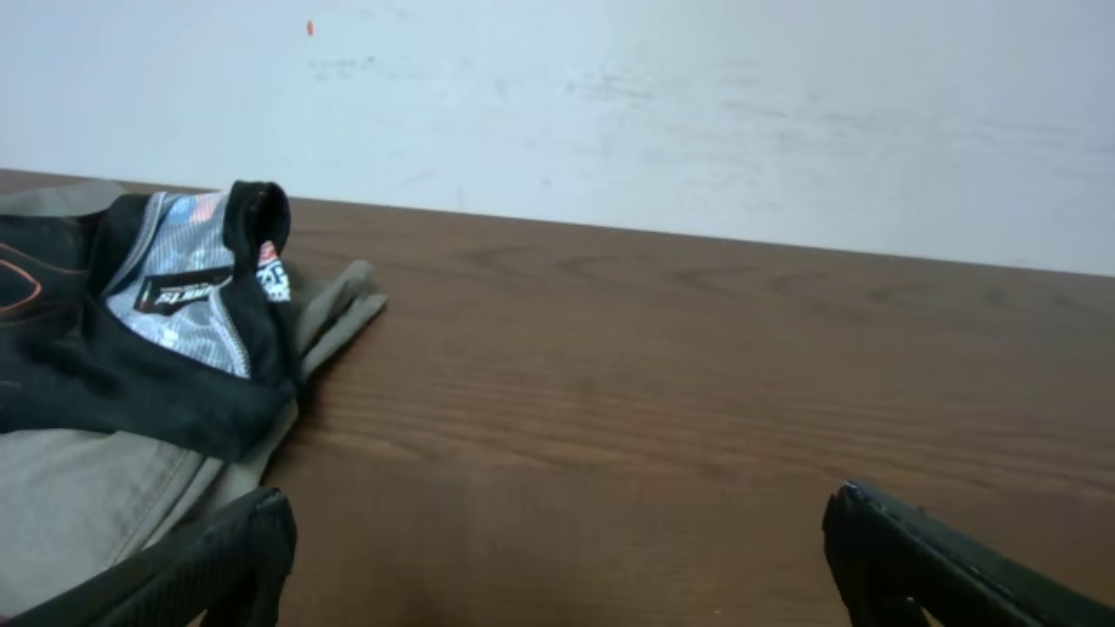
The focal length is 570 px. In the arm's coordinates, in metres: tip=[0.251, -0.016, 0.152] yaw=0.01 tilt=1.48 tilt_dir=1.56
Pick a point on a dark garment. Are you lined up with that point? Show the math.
Dark garment: pixel (107, 377)
Where the gripper would land, going straight down: below the picture
Offset right in the picture ~ -0.182 m
Offset up in the picture ~ 0.126 m
Picture right, in the arm's axes = (cos(yaw), sin(yaw)) = (cos(0.01), sin(0.01)) = (1.000, 0.010)
Picture up, in the arm's axes = (-sin(yaw), cos(yaw)) = (-0.010, 1.000)
Move = offset right * picture right + offset up * picture up = -0.182 * (1.000, 0.010) + 0.126 * (-0.010, 1.000) = (-0.183, 0.124) m
Target = tip + move = (0.251, -0.016) + (-0.183, 0.124) = (0.068, 0.108) m
Distance to move = sqrt((-0.183)**2 + 0.124**2) = 0.221 m
Lined up (within 0.02 m)? 0.221 >= 0.02, so no
